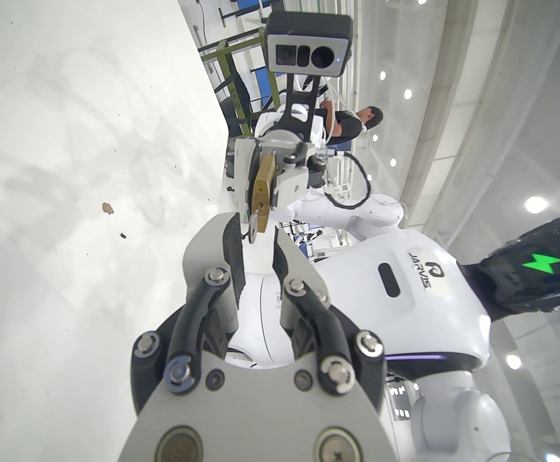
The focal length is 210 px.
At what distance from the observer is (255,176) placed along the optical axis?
139 mm

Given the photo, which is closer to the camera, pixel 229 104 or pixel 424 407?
pixel 424 407

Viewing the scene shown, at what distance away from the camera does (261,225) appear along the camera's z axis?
15.0cm

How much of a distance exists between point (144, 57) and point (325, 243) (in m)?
4.957

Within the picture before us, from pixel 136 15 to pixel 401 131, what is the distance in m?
5.397

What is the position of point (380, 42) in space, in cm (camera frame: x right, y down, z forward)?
(236.8, -390.2, 396.8)

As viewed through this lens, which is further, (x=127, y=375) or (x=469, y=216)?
(x=469, y=216)

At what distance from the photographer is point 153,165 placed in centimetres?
30.7

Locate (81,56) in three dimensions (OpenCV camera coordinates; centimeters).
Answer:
(-19.9, -19.2, 20.2)

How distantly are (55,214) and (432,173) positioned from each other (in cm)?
495.0

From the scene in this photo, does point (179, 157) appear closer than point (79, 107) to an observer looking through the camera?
No

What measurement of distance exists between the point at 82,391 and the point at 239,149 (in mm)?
233

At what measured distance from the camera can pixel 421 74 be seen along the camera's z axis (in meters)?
3.382

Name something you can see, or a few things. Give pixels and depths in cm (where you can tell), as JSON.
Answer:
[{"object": "brown crumb", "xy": [106, 208], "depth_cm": 21.8}, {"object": "silver key", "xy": [253, 226]}, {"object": "brass padlock", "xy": [262, 192], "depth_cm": 13.1}]

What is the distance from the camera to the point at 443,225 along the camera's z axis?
160.35 inches

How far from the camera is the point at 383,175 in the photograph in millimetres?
5085

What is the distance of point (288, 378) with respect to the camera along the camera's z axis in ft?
0.189

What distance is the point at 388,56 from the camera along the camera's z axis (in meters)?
3.992
